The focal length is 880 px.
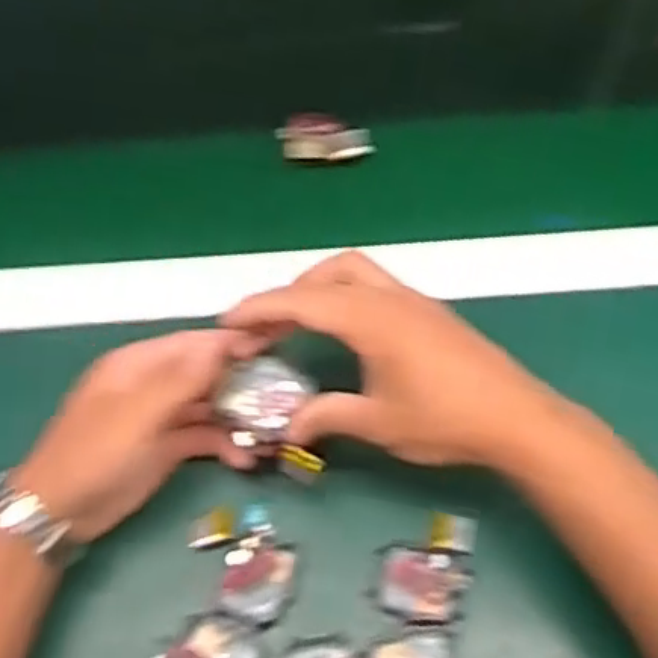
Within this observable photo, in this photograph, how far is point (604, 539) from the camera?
0.375 m

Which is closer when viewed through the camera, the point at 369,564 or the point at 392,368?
the point at 392,368

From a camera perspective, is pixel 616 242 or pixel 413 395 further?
pixel 616 242

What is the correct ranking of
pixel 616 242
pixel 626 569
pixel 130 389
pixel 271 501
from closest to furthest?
pixel 626 569 < pixel 130 389 < pixel 271 501 < pixel 616 242

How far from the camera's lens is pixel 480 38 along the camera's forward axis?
1333 millimetres

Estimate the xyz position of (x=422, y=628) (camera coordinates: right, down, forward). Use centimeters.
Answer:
(4.8, 15.2, 44.1)

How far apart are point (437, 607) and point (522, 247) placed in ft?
0.780

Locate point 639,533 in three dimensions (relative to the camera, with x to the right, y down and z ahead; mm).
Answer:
(132, 87, 370)

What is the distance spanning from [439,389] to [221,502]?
15.2cm

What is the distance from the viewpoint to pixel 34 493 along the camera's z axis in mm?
416

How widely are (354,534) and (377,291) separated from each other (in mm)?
138

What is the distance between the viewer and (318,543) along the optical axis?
0.468 m

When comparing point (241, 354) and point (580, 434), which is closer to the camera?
point (580, 434)

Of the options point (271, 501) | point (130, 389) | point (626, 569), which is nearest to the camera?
point (626, 569)

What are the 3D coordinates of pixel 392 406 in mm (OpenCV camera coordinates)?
(29, 36, 404)

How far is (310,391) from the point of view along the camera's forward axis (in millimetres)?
440

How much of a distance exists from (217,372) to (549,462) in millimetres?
165

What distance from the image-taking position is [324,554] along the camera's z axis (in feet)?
1.525

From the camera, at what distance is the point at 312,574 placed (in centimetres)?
46.0

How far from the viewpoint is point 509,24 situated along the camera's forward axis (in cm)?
132.2

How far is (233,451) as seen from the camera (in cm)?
45.5

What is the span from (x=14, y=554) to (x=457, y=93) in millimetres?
1138

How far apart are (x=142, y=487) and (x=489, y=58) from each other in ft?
3.547
